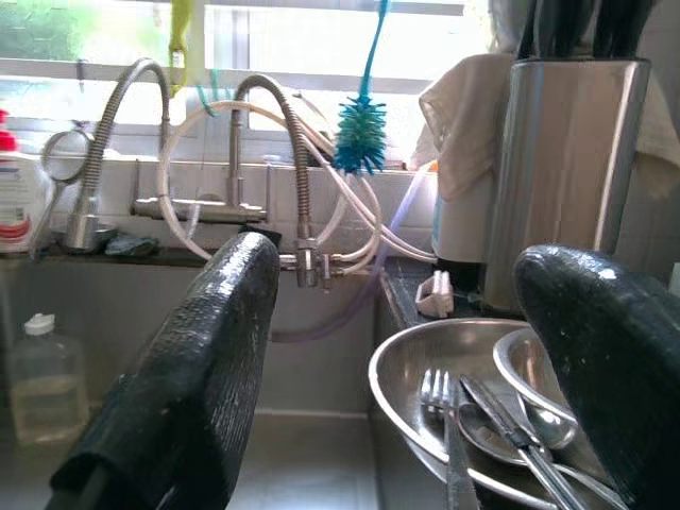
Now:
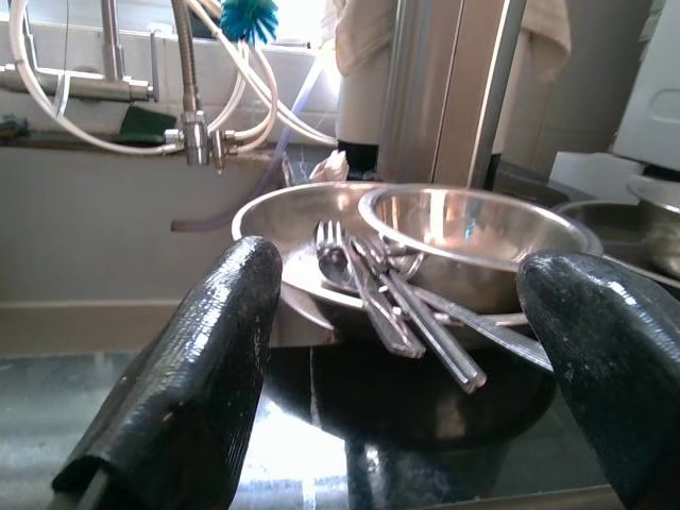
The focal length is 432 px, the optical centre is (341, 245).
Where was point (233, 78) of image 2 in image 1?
[334, 198]
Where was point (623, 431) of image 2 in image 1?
on the gripper
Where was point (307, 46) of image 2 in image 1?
[403, 167]
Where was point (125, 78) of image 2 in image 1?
[243, 204]
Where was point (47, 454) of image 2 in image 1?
out of view
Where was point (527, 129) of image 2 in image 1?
[634, 238]
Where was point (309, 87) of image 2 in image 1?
[406, 205]
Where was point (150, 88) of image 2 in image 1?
[263, 212]
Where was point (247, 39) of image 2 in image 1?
[355, 172]
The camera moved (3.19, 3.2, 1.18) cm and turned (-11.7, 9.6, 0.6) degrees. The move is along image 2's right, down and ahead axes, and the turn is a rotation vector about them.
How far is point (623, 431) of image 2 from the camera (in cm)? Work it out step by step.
In image 1: it moves with the camera, so can't triangulate
Depth by eye ≈ 6.8 cm
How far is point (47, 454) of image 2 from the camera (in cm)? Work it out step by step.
In image 1: out of view, so can't triangulate
Depth by eye ≈ 11.8 cm
